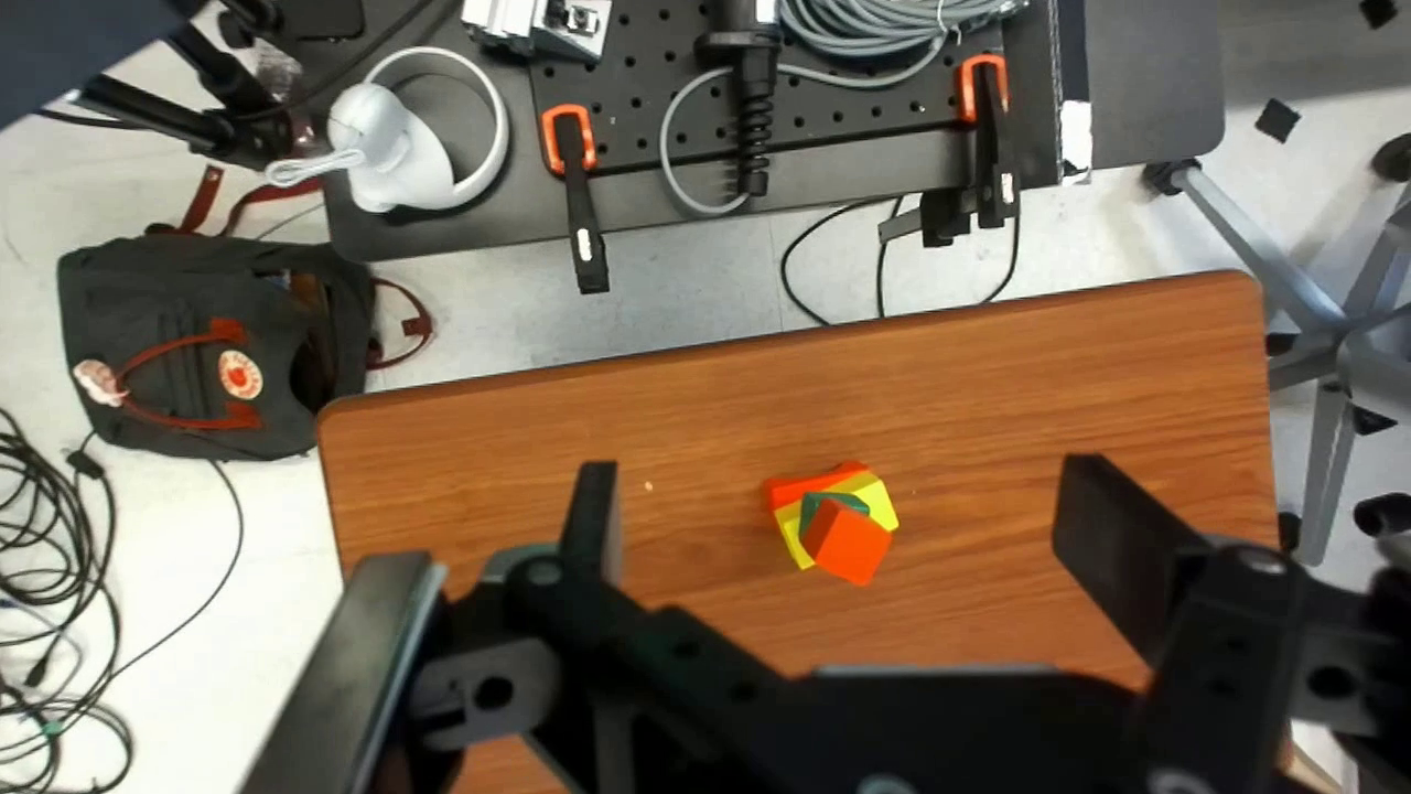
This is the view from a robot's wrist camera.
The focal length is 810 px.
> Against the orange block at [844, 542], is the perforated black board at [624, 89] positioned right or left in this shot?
Left
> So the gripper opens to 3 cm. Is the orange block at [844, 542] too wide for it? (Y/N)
Y
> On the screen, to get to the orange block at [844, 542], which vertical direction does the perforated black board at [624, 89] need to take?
Down
